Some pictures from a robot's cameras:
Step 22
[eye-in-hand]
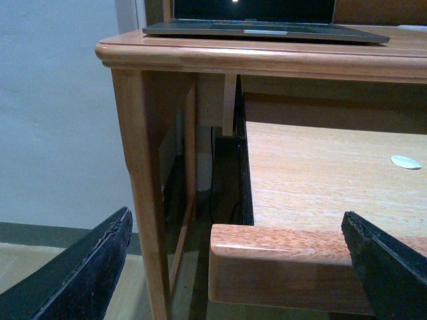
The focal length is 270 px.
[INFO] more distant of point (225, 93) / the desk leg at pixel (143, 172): the desk leg at pixel (143, 172)
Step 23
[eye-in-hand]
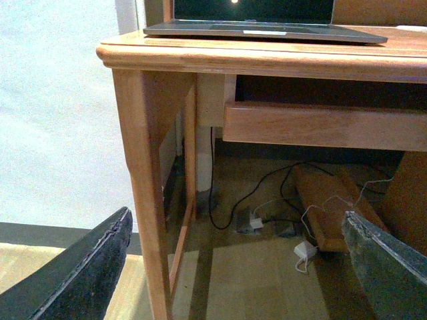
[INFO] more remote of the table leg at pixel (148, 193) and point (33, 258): point (33, 258)
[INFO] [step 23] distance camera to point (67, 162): 73 cm
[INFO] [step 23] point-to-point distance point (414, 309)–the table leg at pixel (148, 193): 37 cm
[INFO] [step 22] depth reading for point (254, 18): 50 cm
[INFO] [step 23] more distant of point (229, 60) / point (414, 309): point (229, 60)
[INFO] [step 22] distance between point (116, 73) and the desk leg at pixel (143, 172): 14 cm
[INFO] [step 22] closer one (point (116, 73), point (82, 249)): point (82, 249)
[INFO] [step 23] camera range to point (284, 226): 106 cm
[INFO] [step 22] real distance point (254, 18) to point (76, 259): 54 cm
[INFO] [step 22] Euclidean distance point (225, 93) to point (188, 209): 75 cm
